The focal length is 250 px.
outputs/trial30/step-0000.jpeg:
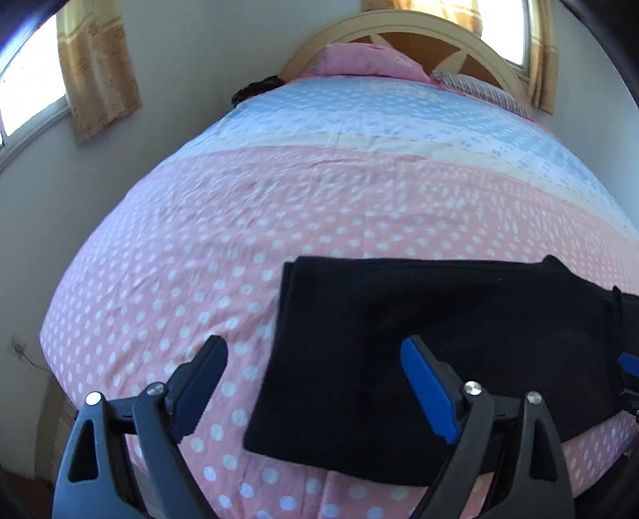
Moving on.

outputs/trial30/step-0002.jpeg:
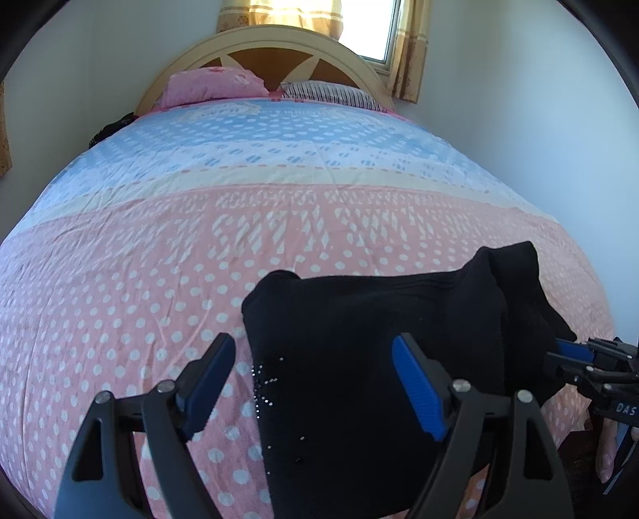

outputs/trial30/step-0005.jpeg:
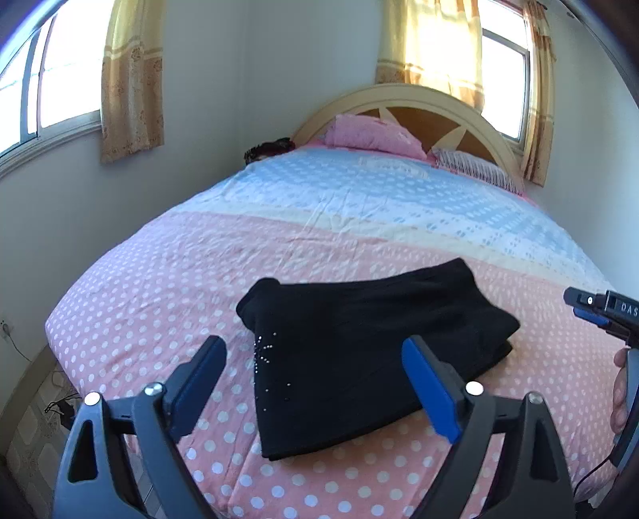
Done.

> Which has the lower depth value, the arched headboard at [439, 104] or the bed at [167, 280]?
The bed is closer to the camera.
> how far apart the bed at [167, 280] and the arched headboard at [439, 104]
I get 190.8 cm.
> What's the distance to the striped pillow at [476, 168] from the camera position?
Maybe 119.7 cm.
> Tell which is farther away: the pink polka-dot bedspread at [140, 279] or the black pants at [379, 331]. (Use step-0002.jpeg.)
I'd go with the pink polka-dot bedspread.
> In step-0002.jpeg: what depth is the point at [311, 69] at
I'd estimate 125.4 cm.
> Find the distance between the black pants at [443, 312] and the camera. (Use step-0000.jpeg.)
Maybe 14.0 cm.
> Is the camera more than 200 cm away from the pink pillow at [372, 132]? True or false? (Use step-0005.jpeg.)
False.
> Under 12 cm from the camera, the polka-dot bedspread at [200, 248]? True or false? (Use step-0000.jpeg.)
False.
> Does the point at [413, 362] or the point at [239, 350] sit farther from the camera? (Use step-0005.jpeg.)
The point at [239, 350].
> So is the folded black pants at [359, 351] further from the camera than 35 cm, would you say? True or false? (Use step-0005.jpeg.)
False.
